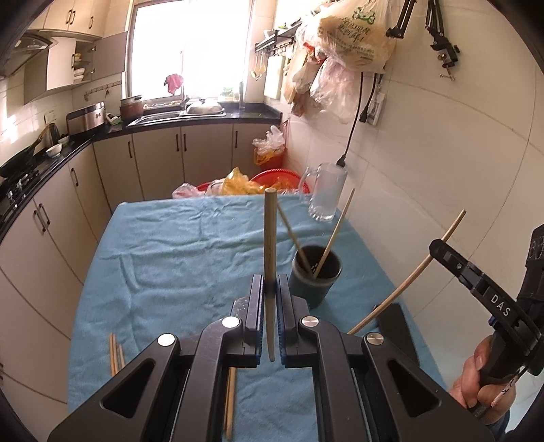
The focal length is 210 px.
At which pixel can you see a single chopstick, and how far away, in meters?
(270,238), 0.109 meters

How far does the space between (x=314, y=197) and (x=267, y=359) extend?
17.09 inches

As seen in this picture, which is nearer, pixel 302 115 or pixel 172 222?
pixel 172 222

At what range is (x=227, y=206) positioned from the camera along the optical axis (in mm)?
589

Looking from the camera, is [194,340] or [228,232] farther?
[228,232]

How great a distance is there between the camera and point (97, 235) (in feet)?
3.871

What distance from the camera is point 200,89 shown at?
153.3 centimetres

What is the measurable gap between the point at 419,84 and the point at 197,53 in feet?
6.056

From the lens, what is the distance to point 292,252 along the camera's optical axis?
481 mm

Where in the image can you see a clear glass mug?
[326, 194]

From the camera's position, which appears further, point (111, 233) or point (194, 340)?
point (111, 233)

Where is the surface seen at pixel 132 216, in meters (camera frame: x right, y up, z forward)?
(-0.397, 0.030, 0.506)

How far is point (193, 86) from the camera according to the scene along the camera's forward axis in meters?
1.498

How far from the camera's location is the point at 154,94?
1.439 metres

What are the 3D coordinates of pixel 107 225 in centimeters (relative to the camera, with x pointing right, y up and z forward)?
(-45.8, 0.4, 46.0)

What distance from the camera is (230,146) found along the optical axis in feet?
4.618

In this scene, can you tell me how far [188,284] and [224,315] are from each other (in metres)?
0.097

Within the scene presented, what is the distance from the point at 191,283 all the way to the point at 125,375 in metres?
0.364

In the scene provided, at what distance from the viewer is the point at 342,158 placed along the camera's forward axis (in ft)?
2.382
